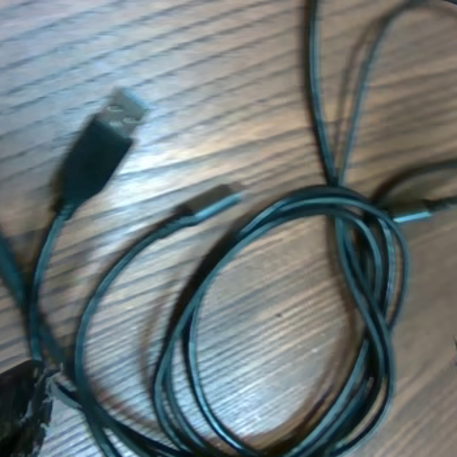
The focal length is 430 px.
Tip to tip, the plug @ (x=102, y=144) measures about 5 centimeters.
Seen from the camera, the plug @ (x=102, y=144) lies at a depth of 15 centimeters.
